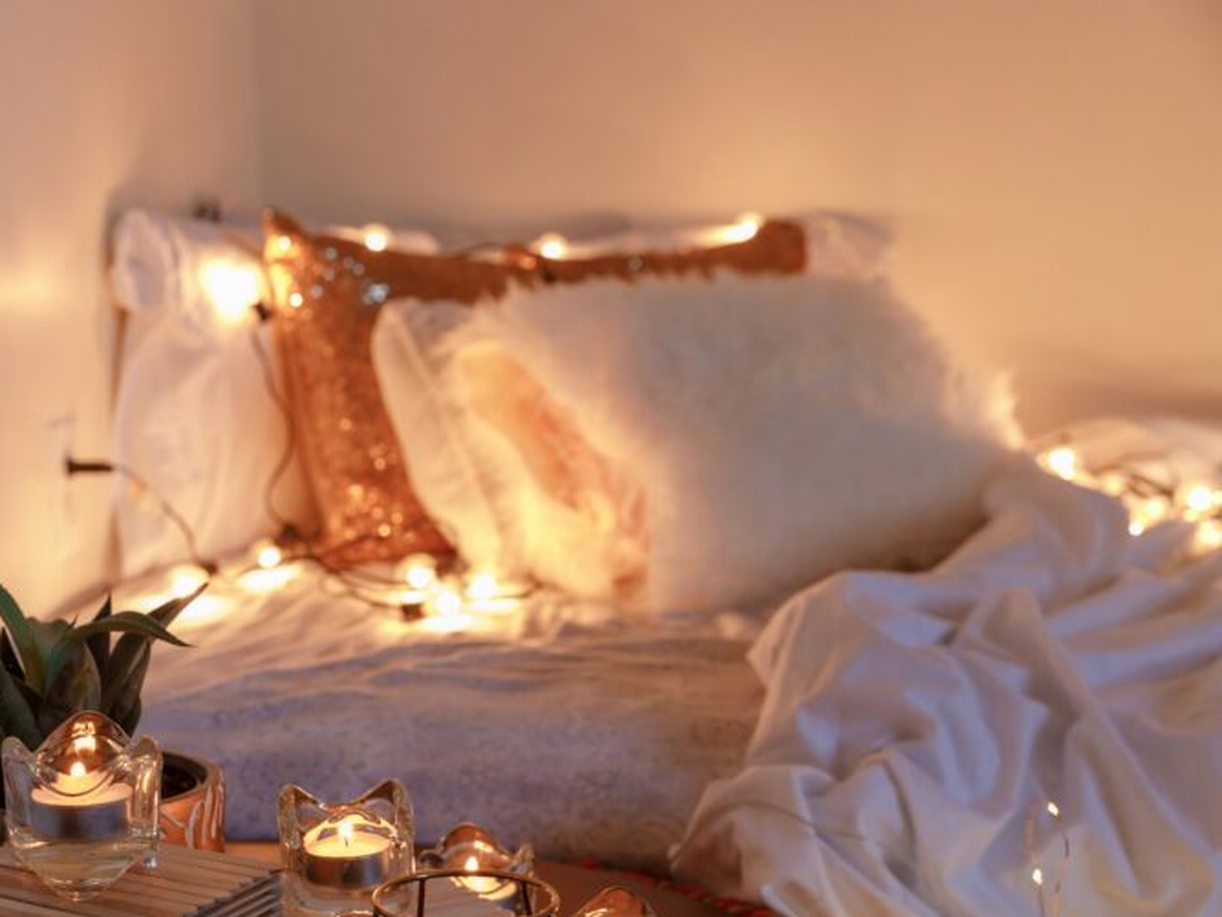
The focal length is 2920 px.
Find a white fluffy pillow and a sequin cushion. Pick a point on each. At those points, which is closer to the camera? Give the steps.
White fluffy pillow: pixel (763, 420), depth ≈ 233.5 cm
Sequin cushion: pixel (350, 383), depth ≈ 260.1 cm
Depths: 233.5 < 260.1
Closer: white fluffy pillow
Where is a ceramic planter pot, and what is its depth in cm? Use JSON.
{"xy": [176, 811], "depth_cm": 155.2}
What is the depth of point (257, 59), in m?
3.08
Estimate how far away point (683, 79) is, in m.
2.98
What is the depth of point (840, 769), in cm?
189.2
